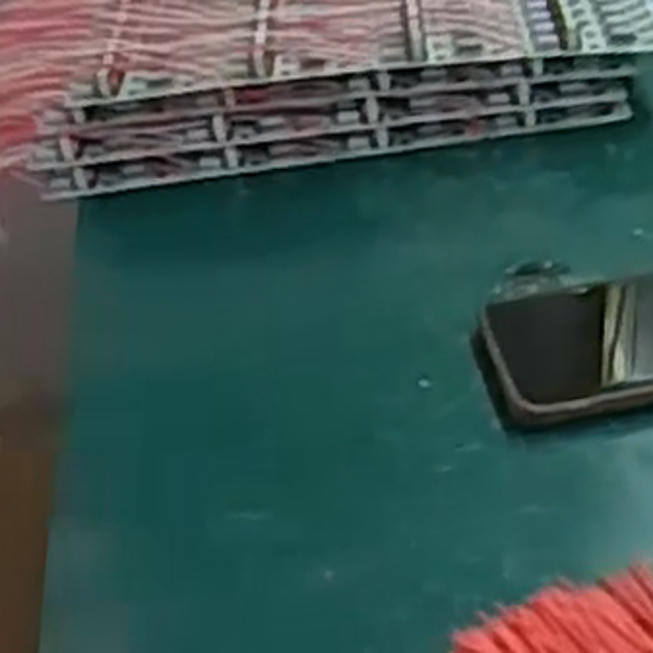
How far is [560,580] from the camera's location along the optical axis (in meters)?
0.41

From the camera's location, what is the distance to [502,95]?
0.65 meters

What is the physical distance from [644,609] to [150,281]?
1.173 feet

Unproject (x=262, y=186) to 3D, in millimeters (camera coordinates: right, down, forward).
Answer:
(-31, -69, 675)

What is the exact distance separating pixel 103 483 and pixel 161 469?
23 millimetres

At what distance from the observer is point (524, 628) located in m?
0.39

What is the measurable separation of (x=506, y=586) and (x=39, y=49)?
0.42 metres

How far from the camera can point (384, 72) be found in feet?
2.11

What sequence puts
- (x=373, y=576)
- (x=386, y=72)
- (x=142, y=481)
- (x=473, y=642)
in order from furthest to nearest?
(x=386, y=72) → (x=142, y=481) → (x=373, y=576) → (x=473, y=642)

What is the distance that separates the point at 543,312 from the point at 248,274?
0.599ft

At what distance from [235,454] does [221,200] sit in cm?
20.4

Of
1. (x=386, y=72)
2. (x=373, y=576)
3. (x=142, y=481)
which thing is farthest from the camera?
(x=386, y=72)

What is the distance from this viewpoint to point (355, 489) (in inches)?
18.38

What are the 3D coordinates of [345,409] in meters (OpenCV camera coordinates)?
(0.008, 0.032, 0.512)

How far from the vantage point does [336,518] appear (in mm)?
457

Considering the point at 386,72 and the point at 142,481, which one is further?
the point at 386,72

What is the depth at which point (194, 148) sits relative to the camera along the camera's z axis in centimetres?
67.9

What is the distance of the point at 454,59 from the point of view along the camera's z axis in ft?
2.11

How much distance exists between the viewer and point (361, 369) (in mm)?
535

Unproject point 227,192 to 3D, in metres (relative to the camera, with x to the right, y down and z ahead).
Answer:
(-0.049, -0.066, 0.681)

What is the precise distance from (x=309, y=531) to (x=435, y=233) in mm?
189

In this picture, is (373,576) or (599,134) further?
(599,134)

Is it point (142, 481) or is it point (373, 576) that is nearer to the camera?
point (373, 576)
